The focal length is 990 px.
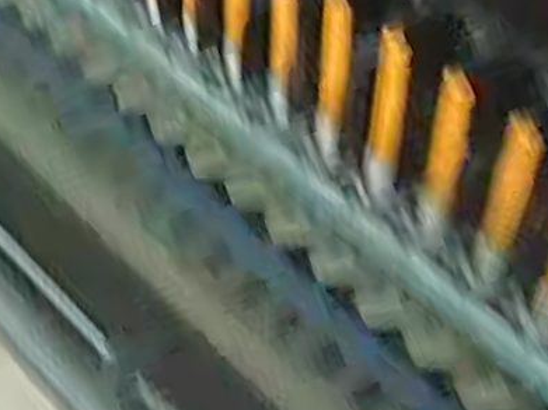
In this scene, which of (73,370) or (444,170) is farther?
(73,370)

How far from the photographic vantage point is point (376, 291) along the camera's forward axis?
97.9 centimetres

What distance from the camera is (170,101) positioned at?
110.9cm

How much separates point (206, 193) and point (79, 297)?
2.032ft

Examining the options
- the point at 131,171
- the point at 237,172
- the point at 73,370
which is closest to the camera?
the point at 237,172

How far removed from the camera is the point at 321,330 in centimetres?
105.7

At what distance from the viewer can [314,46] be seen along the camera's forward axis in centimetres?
92.6

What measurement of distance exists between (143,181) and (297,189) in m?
0.298

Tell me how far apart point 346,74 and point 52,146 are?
701 mm

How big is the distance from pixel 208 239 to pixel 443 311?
1.209 ft

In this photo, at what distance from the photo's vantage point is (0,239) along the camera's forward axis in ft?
5.746

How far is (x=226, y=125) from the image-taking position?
1054 millimetres

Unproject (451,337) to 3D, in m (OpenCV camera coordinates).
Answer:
(0.165, 0.124, 0.909)

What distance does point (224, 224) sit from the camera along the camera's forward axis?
113.2 cm

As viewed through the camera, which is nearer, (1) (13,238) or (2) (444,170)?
(2) (444,170)

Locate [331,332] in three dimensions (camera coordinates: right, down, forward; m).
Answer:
(0.061, 0.135, 1.044)

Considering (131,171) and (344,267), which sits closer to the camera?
(344,267)

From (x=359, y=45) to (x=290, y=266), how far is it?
0.935ft

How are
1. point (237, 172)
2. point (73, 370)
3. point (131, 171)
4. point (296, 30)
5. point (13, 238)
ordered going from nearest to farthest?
point (296, 30)
point (237, 172)
point (131, 171)
point (73, 370)
point (13, 238)

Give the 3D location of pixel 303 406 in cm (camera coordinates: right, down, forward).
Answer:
(3.6, 24.4, 118.8)

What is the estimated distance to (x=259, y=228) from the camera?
1.085 metres

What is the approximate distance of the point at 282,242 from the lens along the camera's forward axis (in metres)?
1.063

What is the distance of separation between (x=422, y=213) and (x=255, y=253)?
272 millimetres
